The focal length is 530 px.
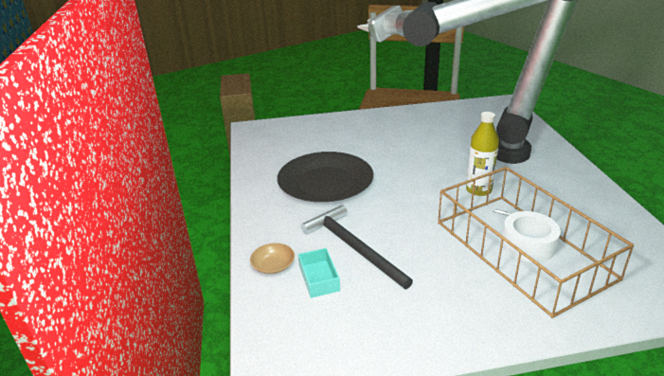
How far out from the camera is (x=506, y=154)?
137.4 cm

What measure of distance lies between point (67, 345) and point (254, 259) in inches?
15.69

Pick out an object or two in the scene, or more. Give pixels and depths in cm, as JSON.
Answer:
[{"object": "plate", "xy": [325, 176], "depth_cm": 136.2}, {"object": "hammer", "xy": [355, 243], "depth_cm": 110.0}, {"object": "bottle", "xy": [483, 154], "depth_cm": 120.5}, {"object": "tray", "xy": [318, 273], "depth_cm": 106.0}]

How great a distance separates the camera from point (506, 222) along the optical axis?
109.7 centimetres

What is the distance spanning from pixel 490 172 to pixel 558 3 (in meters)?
0.41

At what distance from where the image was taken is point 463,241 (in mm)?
1115

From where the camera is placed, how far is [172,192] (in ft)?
5.47

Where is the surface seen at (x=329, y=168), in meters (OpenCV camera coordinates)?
(-0.007, -0.052, 1.397)

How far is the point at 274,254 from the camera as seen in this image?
3.646 feet

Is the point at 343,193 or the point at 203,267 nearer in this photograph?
the point at 343,193

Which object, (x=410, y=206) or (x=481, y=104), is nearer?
(x=410, y=206)

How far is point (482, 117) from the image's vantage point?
1182 millimetres

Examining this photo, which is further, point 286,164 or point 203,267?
point 203,267

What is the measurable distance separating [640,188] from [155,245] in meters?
2.29

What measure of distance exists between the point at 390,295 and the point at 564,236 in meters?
0.40

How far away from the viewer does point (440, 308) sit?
0.97m

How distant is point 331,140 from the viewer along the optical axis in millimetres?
1534

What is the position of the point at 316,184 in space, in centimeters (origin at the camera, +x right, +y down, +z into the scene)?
(-3.7, -1.0, 133.3)
